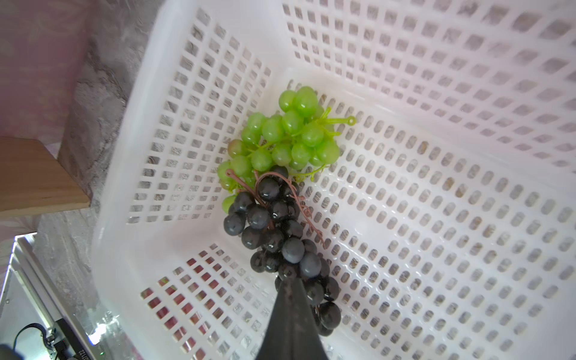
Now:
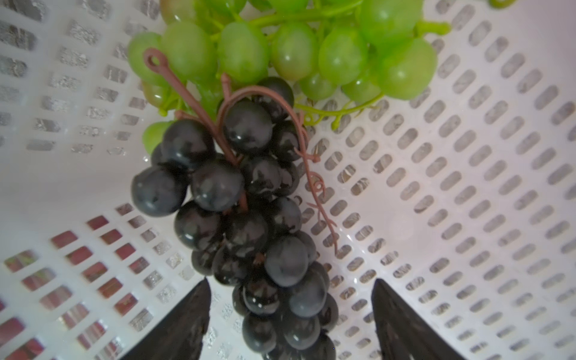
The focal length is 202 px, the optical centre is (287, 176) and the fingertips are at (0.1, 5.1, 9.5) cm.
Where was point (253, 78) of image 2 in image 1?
[266, 169]
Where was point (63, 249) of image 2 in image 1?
[192, 266]
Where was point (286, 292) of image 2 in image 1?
[298, 266]
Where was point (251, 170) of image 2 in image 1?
[272, 208]
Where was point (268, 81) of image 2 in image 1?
[274, 167]
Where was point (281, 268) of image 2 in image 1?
[289, 255]
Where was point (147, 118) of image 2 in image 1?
[222, 196]
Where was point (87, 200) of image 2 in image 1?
[197, 242]
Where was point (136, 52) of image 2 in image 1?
[222, 170]
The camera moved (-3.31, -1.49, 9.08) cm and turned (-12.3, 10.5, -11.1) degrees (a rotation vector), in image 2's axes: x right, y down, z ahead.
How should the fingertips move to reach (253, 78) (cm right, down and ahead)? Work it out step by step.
In image 1: (266, 169)
Lens distortion: small, but non-square pixels can throw off triangulation
Estimated depth ≈ 7.7 cm
Right of the camera ≈ -1.3 cm
Down from the camera ≈ -3.5 cm
From the fingertips = (right, down, depth) − fingertips = (-1.3, -3.5, 7.7) − (0.1, 5.1, 9.5) = (-1.4, -8.6, -1.8) cm
Between the fingers? no
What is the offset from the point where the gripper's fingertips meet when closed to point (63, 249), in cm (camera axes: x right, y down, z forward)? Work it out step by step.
In image 1: (192, 266)
Lens distortion: small
With the camera's turn undone = (192, 266) rotated by (12.3, -10.5, 11.1) degrees = (137, 201)
Disparity in x = 137 − 63 = 74 px
Pixels from centre = 137 − 287 = -150 px
Depth = (focal length × move right − pixels from centre × move ahead) ÷ disparity = (202 × (-3.31) − (-150) × 9.08) ÷ 74 = (-668.62 − (-1362)) ÷ 74 = 693.38 ÷ 74 = 9.4 cm
Right of the camera ≈ -10.5 cm
Down from the camera ≈ 3.2 cm
From the fingertips = (right, down, depth) − fingertips = (-10.5, 3.2, 9.4) − (0.1, 5.1, 9.5) = (-10.6, -1.9, -0.1) cm
Between the fingers? no
